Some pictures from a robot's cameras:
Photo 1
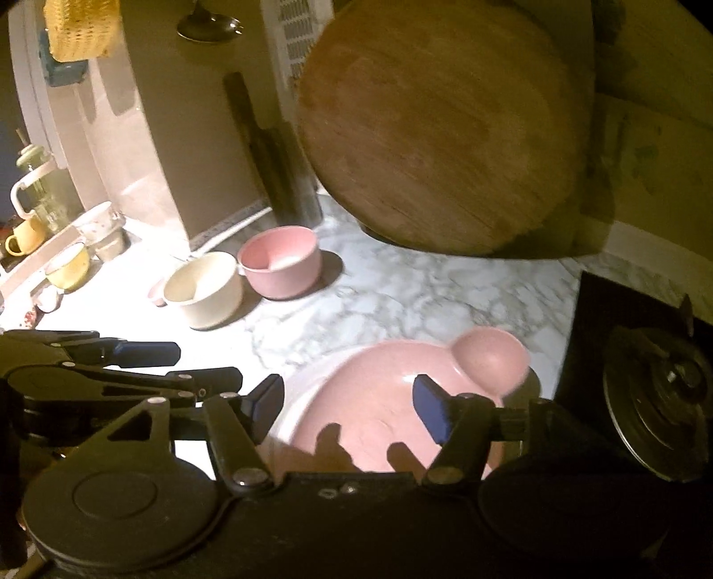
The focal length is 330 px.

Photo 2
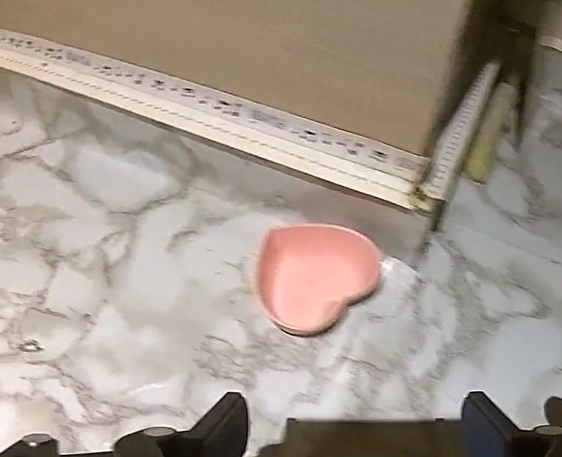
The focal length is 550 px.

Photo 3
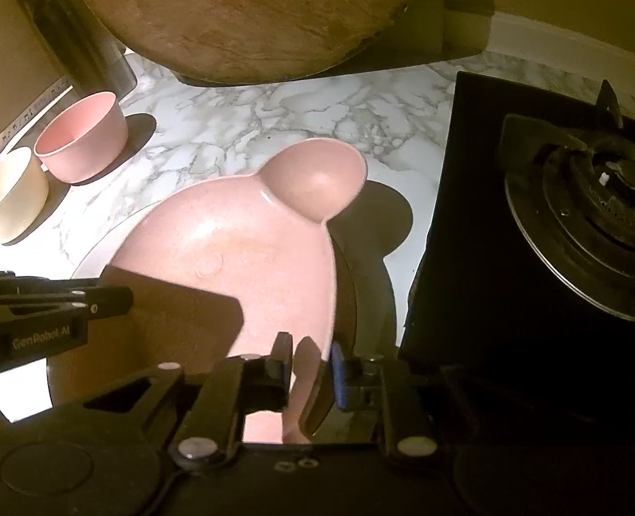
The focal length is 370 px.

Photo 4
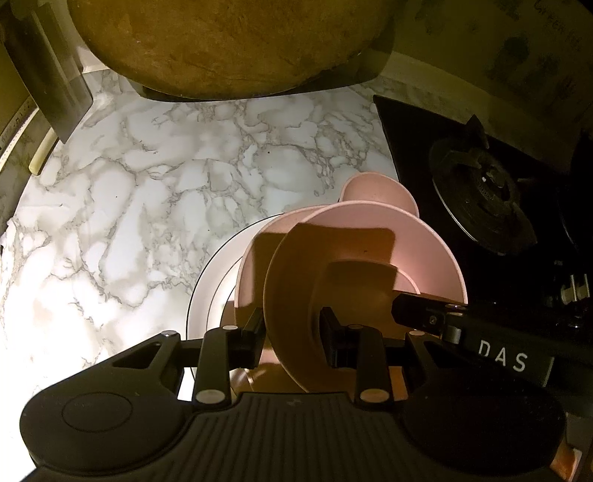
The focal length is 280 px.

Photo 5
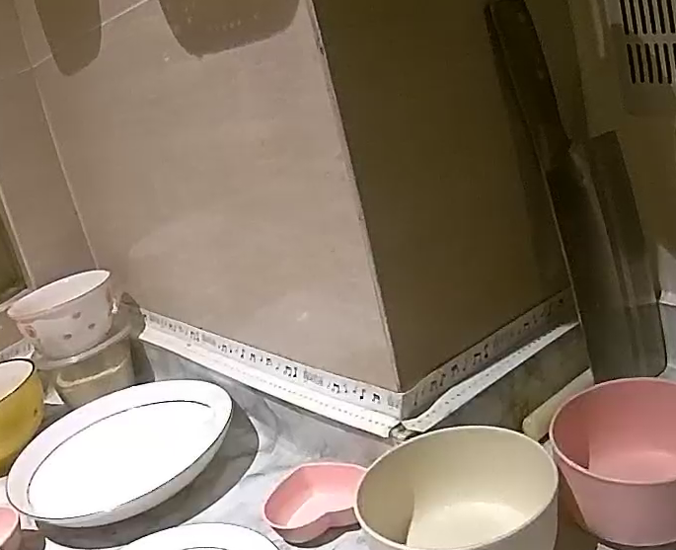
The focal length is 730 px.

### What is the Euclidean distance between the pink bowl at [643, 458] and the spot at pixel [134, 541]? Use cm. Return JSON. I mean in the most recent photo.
{"value_cm": 36.1}

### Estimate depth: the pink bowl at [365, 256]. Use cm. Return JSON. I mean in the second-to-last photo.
{"value_cm": 16.6}

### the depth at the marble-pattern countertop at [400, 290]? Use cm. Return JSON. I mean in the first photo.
{"value_cm": 43.1}

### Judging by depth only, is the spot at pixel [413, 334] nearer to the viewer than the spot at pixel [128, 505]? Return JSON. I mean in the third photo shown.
{"value": false}

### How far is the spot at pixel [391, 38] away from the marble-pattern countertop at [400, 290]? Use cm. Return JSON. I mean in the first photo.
{"value_cm": 31.9}

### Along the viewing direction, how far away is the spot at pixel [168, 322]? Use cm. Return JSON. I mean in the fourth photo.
{"value_cm": 21.2}

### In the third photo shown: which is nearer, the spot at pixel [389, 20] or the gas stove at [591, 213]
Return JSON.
{"value": "gas stove at [591, 213]"}

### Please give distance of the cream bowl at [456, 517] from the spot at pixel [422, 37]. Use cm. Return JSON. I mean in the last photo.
{"value_cm": 29.9}

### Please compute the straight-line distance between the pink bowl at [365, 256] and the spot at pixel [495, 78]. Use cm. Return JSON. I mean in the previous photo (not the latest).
{"value_cm": 59.2}

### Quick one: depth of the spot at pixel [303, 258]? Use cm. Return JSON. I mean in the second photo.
{"value_cm": 33.7}

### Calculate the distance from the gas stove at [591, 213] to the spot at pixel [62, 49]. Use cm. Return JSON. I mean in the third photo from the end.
{"value_cm": 60.3}

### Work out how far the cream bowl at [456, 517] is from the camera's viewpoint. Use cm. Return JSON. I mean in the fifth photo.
{"value_cm": 43.9}

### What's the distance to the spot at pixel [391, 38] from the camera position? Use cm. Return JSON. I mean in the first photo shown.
{"value_cm": 28.7}

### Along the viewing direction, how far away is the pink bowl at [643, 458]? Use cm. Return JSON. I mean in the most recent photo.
{"value_cm": 44.3}

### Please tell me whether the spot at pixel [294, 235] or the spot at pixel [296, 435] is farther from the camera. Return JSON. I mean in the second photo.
{"value": "spot at pixel [294, 235]"}

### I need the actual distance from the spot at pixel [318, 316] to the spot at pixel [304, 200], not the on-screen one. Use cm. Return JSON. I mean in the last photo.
{"value_cm": 8.4}

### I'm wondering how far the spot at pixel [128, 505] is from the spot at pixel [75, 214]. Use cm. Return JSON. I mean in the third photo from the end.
{"value_cm": 37.1}

